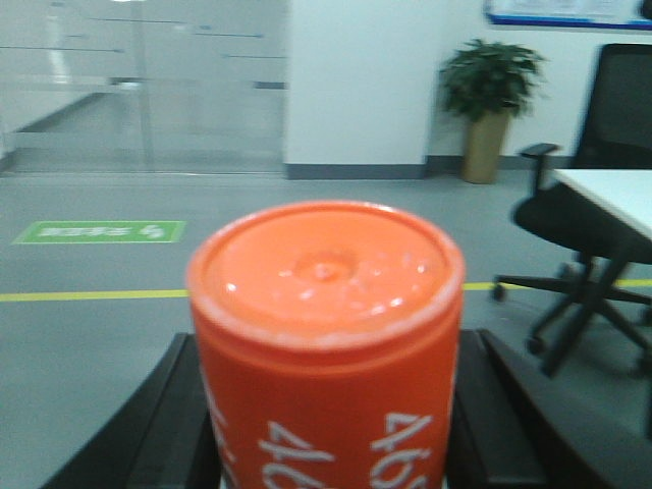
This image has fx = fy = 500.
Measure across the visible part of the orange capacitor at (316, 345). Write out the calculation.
True span ≈ 3.9 cm
Edge pixels: (198, 345), (457, 345)
Span in pixels = 457 − 198 = 259 px
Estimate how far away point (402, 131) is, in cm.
325.5
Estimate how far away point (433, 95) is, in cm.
319.5
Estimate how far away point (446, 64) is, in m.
3.137
